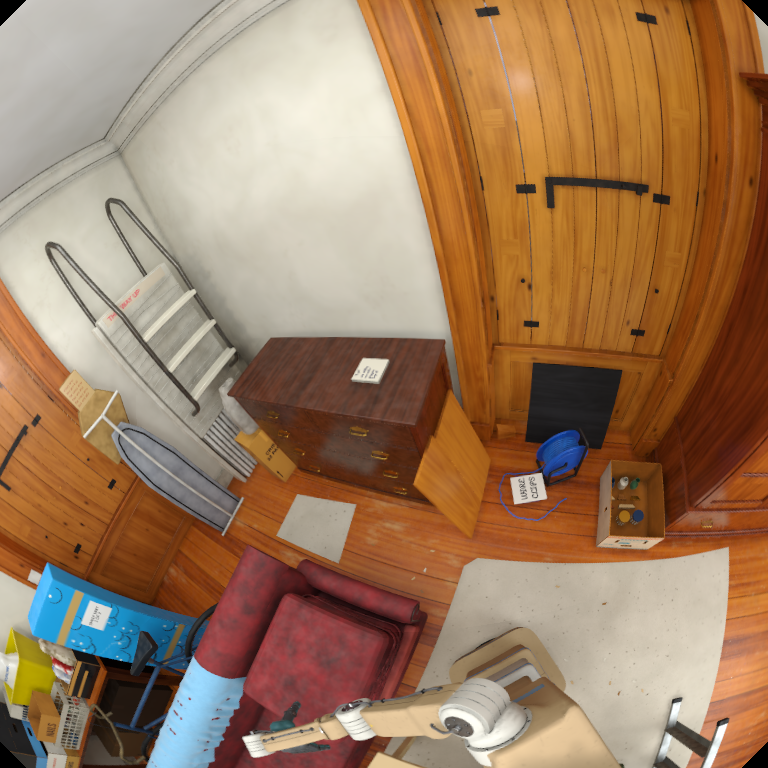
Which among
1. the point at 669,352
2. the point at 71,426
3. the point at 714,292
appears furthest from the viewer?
the point at 71,426

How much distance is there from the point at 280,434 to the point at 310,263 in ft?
3.698

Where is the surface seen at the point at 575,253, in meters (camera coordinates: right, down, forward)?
(0.914, -0.623, 1.228)

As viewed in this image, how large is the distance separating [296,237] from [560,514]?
230.8 centimetres

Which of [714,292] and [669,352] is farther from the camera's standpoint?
[669,352]

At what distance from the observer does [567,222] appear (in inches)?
44.75

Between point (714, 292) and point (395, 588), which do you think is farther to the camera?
point (395, 588)

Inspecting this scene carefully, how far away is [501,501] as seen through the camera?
1.907 metres

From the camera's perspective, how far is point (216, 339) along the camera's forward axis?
87.68 inches

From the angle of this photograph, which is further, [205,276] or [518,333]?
[205,276]

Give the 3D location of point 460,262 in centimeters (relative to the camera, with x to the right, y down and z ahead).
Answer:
(34.4, -54.6, 132.1)

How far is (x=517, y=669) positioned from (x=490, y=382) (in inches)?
61.55

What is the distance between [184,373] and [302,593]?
1685 mm

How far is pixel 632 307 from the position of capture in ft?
4.171

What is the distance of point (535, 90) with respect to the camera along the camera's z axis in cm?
75.0

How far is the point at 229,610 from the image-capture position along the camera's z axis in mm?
1010

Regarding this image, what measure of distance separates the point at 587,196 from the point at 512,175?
348 millimetres

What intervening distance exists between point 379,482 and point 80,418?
2038 millimetres

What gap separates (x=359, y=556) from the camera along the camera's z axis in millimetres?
1922

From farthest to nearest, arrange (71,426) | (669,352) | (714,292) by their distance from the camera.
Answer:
(71,426) > (669,352) > (714,292)

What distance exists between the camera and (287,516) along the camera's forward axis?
227.2 centimetres

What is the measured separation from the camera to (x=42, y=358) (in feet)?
3.685

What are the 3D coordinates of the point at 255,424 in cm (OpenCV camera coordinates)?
(-94.6, 29.8, 218.4)
